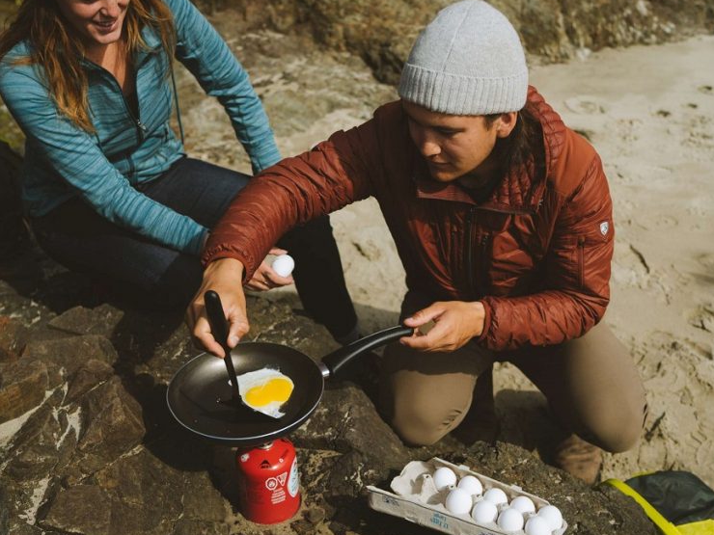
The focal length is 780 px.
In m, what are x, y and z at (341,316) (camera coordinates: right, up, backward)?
(-0.07, -0.21, -3.37)

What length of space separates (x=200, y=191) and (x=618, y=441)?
6.53 ft

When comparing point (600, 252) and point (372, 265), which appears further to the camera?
point (372, 265)

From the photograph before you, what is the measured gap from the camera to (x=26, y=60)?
2796 mm

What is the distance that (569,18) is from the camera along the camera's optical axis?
6.86 meters

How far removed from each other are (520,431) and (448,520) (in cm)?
121

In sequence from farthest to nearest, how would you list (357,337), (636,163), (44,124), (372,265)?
(636,163) → (372,265) → (357,337) → (44,124)

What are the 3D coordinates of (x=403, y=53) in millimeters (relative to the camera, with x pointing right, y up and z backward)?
(378, 1729, -6219)

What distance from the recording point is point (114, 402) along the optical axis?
2.63m

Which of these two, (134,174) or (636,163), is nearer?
(134,174)

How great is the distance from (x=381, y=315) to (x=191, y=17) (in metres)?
1.72

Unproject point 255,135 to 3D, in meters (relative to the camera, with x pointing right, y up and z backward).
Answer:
(-0.46, 0.60, -3.52)

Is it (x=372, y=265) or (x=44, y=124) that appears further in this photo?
(x=372, y=265)

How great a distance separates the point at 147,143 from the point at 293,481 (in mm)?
1589

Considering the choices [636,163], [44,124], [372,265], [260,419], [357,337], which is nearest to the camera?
[260,419]

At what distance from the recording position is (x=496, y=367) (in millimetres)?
3793

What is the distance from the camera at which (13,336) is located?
310cm

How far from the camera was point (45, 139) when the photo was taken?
2.87 meters

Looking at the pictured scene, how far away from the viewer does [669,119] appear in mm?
5626

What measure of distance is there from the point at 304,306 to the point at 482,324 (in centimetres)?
108

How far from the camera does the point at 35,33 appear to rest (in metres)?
2.77

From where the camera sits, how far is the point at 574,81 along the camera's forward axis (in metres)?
6.27

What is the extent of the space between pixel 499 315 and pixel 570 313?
0.85 ft
